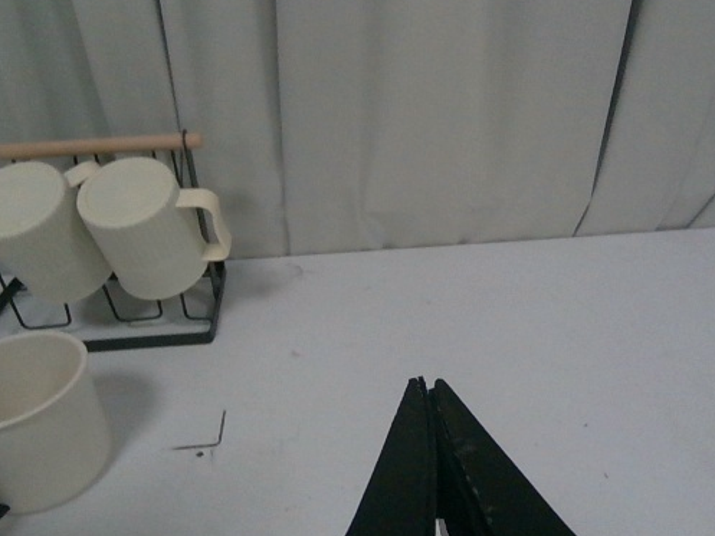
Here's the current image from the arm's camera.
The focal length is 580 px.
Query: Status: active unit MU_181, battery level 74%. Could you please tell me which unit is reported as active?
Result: The active unit is MU_181.
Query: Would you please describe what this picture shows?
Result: A dark, pointed gripper reaches over a white surface with pale mugs on and beside a black wire rack at the left, in front of a light grey curtain.
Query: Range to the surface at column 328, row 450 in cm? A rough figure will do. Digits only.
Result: 42
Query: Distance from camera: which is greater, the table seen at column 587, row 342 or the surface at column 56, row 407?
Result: table seen at column 587, row 342
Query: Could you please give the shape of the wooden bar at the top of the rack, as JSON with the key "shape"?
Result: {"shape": "cylindrical"}
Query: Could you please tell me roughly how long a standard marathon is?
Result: About 42.2 kilometres.
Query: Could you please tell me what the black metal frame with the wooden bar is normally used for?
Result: It is normally used for holding and storing mugs.
